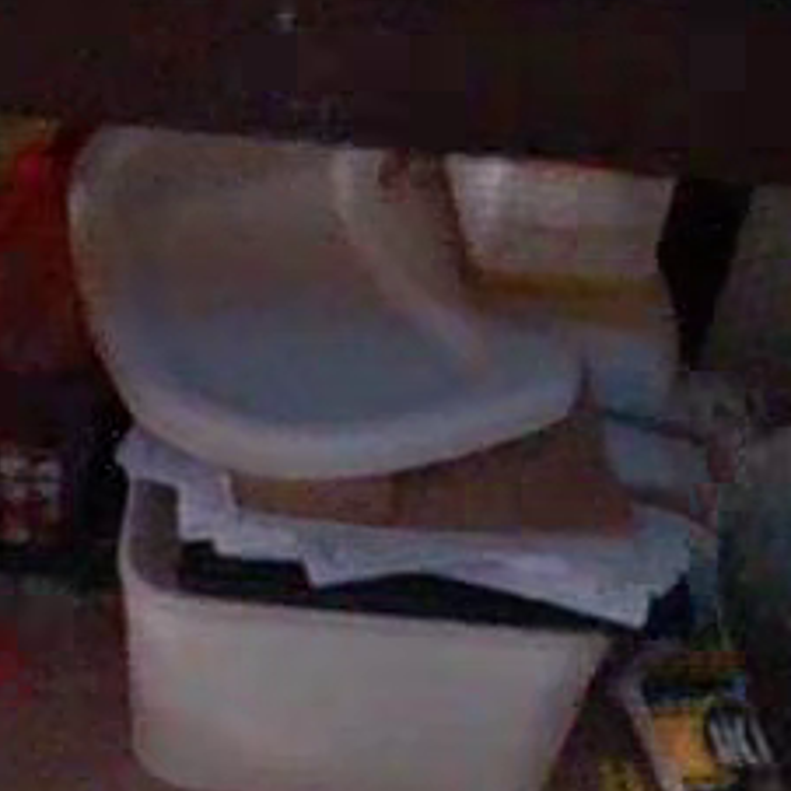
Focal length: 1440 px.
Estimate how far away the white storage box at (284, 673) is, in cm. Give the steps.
Real span ≈ 29.6 cm
Endpoints: (128, 622), (550, 762)
Span in the image = √((550 − 128)² + (762 − 622)²) = 445 px
Distance = focal length × real span / span in the image = 1440 × 29.6 / 445 = 95.8 cm
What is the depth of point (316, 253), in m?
1.00
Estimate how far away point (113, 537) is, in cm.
111.2
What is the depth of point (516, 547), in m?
0.84
